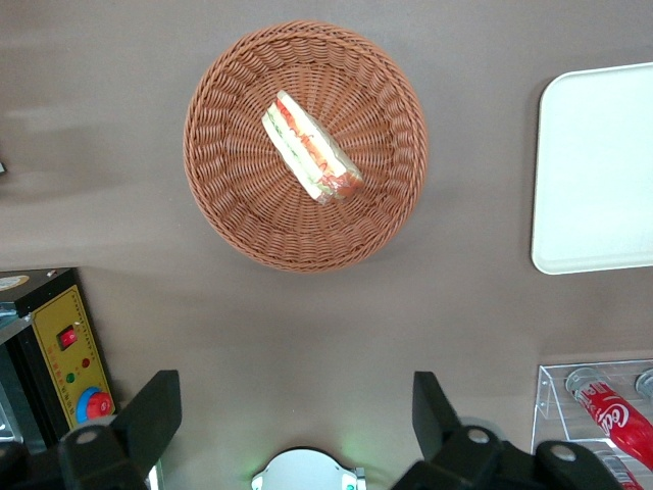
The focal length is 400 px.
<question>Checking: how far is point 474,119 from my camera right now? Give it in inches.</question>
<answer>Roughly 19.8 in from the viewpoint.</answer>
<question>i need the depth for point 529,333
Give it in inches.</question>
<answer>Approximately 23.7 in.</answer>
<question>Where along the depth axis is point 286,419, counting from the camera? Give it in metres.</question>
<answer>About 0.672 m.</answer>
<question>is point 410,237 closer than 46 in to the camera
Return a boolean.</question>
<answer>true</answer>
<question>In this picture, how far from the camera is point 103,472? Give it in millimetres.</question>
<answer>It's about 86 mm away.</answer>
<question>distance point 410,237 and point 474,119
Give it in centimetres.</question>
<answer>My estimate is 17.3 cm.</answer>
